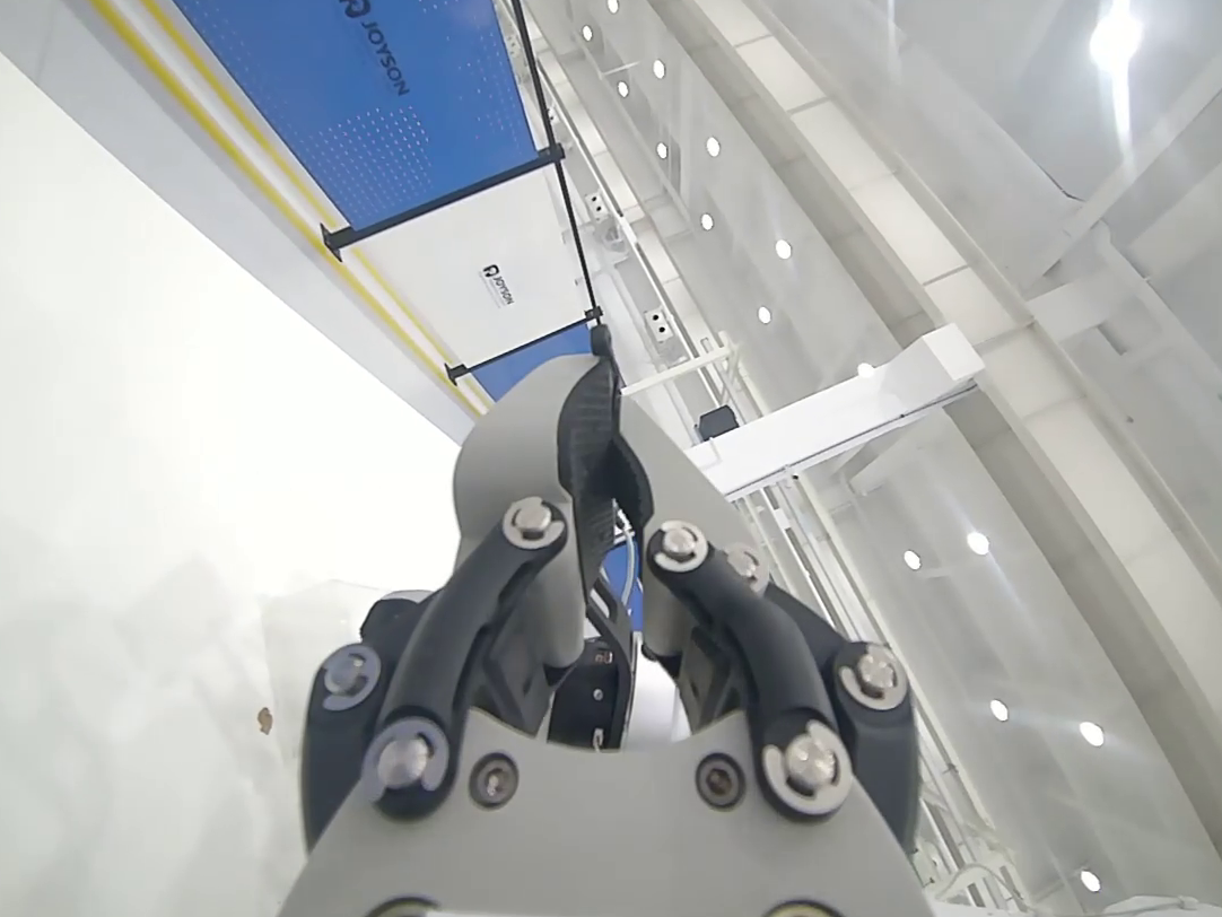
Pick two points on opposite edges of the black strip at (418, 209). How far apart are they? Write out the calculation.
Actual size ≈ 118.3 cm
Endpoints: (325, 243), (561, 159)
Size in pixels = √((561 - 325)² + (243 - 159)²) = 251 px
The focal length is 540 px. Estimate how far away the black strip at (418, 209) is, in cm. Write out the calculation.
Distance = focal length · actual size / size in pixels = 540 · 118.3 / 251 = 254.5 cm
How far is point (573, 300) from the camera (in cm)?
368.8
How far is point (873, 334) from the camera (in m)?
4.714
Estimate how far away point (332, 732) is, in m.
0.065
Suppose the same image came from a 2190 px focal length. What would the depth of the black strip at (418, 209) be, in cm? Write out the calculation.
Distance = focal length · actual size / size in pixels = 2190 · 118.3 / 251 = 1032.2 cm
